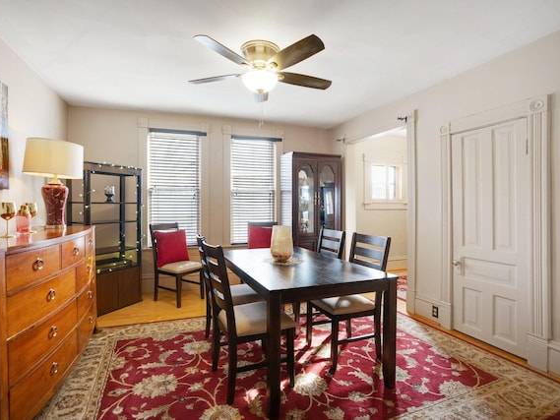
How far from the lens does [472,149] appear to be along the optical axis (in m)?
2.96

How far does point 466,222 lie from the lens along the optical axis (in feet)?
9.93

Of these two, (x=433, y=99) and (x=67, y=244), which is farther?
(x=433, y=99)

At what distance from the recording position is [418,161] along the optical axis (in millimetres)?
3519

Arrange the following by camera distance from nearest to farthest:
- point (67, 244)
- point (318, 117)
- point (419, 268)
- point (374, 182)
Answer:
point (67, 244) → point (419, 268) → point (318, 117) → point (374, 182)

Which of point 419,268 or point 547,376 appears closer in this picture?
point 547,376

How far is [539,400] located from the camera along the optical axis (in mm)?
1995

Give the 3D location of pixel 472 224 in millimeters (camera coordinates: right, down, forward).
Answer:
(1825, 140, 2976)

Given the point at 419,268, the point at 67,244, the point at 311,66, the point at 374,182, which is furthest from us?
the point at 374,182

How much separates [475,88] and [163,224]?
12.6 ft

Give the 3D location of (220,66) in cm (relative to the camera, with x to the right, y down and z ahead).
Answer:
(-55, -133, 282)

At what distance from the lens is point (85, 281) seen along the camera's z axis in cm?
241

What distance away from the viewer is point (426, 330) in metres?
3.10

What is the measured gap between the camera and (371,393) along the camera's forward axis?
202 cm

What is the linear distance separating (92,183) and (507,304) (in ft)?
15.4

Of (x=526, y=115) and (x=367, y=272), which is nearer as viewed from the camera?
(x=367, y=272)

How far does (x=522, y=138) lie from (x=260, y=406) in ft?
9.25

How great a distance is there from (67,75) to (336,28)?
2.62 m

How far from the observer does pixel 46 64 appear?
275cm

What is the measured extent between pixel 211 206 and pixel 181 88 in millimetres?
1748

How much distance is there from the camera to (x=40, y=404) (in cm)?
169

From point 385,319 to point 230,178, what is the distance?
3198mm

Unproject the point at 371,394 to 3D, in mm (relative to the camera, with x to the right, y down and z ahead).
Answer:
(589, 1196, 2005)
